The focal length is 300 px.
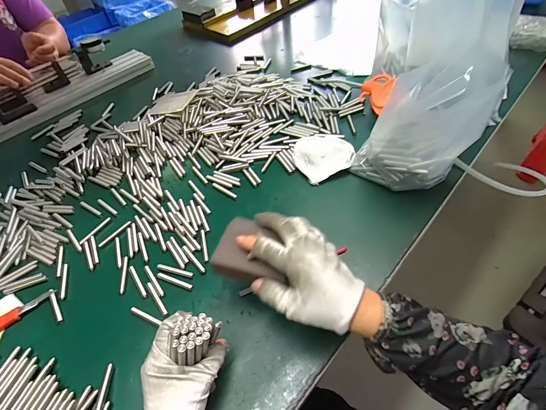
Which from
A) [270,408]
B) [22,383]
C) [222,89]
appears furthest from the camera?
[222,89]

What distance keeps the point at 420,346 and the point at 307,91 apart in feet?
1.961

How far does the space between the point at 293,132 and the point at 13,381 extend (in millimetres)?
560

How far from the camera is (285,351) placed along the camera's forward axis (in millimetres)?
345

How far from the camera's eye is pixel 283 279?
304mm

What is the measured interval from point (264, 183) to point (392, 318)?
312 mm

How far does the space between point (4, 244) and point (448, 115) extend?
704 mm

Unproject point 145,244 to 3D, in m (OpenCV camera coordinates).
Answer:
(-0.199, 0.061, 0.464)

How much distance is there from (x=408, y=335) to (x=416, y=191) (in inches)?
10.68

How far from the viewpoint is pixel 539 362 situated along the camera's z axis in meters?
0.260

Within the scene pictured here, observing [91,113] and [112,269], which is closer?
[112,269]

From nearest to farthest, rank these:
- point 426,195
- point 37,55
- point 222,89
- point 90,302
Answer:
point 90,302
point 426,195
point 222,89
point 37,55

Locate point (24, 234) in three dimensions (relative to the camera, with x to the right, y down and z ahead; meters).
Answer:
(-0.414, 0.049, 0.495)

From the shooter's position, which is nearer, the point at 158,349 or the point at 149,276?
the point at 158,349

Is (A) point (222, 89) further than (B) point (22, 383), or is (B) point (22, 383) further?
(A) point (222, 89)

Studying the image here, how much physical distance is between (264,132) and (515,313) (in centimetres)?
102.4

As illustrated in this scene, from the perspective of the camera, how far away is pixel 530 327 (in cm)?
95.5

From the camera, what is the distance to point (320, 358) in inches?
13.15

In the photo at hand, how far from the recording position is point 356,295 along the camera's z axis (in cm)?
28.9

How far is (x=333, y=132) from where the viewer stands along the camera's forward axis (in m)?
0.598

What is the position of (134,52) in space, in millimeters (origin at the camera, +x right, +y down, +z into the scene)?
(-422, -466, 908)

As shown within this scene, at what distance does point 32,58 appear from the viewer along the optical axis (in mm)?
804

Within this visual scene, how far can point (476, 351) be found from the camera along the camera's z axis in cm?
27.1
